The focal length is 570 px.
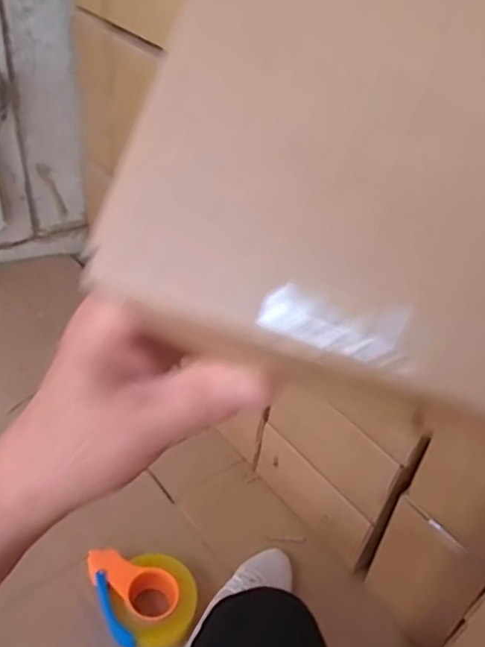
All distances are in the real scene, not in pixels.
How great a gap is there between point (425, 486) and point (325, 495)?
27.1cm

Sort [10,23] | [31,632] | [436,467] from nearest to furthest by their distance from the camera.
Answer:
[436,467]
[31,632]
[10,23]

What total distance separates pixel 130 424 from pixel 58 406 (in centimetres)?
3.0

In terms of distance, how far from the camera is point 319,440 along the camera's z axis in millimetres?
1008

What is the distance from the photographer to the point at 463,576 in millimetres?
753

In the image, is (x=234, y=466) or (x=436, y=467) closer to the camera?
(x=436, y=467)

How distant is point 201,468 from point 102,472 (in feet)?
2.985

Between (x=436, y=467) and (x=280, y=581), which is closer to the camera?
(x=436, y=467)

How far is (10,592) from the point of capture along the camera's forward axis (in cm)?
85.1

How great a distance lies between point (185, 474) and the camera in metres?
1.087

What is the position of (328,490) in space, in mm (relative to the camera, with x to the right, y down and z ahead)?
(150, 293, 1005)

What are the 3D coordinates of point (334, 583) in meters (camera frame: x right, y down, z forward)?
(0.158, 0.445, 0.977)

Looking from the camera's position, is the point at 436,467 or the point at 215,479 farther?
the point at 215,479

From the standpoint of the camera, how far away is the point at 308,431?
40.12 inches

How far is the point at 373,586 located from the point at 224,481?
327 mm

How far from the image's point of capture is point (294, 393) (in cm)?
101.8

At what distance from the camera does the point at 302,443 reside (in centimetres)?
102.7

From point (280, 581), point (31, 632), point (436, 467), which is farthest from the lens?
point (280, 581)

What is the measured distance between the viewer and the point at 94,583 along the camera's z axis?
86.8 cm

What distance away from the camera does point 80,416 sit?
209mm

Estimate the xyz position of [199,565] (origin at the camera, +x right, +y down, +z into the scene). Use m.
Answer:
(-0.073, 0.410, 0.960)

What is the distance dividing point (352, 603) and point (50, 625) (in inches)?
19.15

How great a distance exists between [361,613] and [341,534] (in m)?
0.126
